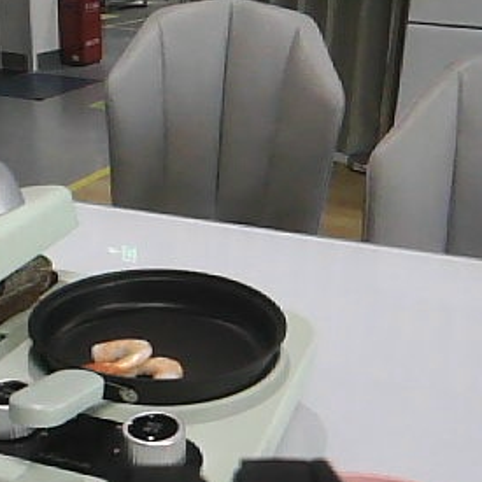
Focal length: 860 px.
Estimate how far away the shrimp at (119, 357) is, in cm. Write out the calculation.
Physical span ≈ 3.5 cm
Edges: (93, 357), (148, 357)
Span in pixels = 148 - 93 = 55 px
Distance from the camera = focal length · physical span / span in pixels = 860 · 3.5 / 55 = 54.7 cm
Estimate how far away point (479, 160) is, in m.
1.29
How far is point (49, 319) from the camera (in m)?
0.56
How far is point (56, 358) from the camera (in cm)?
50.5
